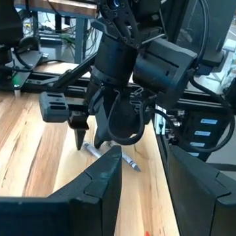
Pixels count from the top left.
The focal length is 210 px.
the grey crayons seen at (129, 161) forward distance from tips along the tool axis: 24 cm
wrist frame vert delta from the gripper axis to the grey crayons seen at (129, 161): Down by 15 cm
